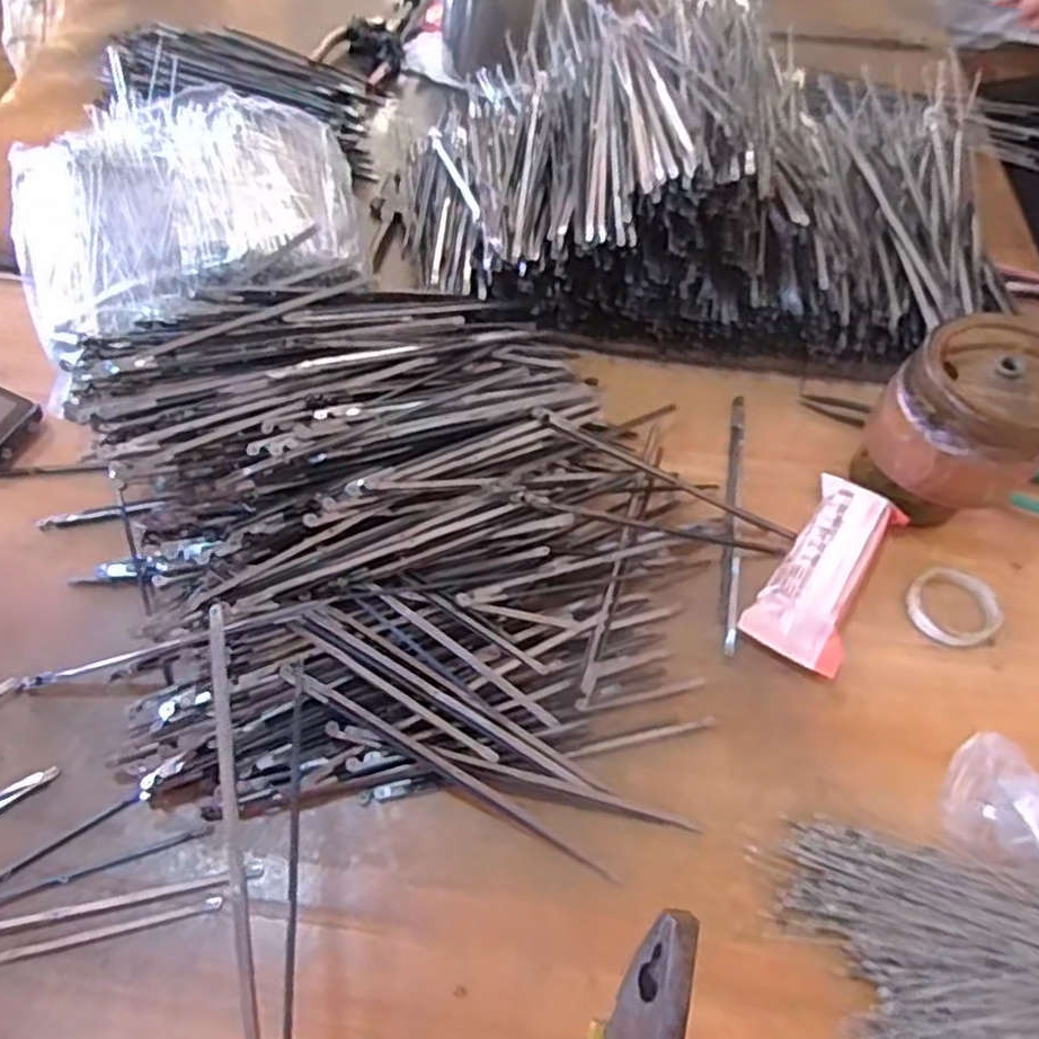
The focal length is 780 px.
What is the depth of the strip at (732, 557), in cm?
48.1
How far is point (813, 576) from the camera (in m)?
0.43
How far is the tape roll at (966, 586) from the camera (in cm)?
44.9
